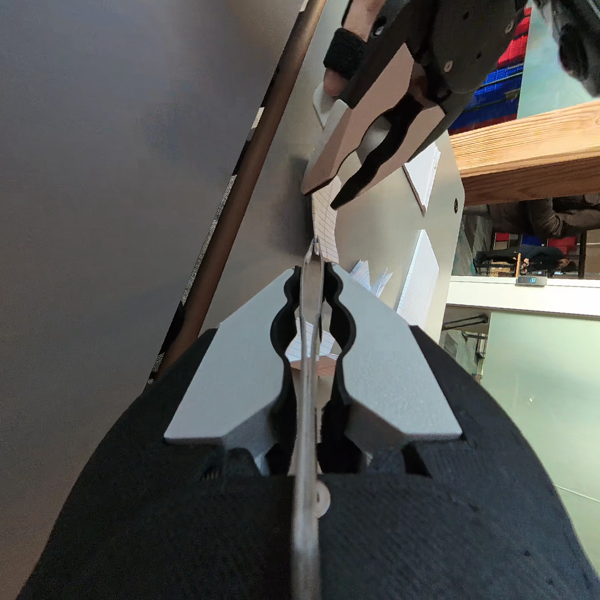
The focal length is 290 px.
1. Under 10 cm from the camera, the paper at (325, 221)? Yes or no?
no
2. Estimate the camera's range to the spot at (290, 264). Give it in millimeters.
about 264 mm
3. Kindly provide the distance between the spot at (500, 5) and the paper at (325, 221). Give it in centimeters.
about 18.2 cm
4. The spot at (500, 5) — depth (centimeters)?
about 15.4 cm
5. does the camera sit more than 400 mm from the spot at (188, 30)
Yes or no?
no
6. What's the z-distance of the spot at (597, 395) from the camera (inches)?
about 57.7 in
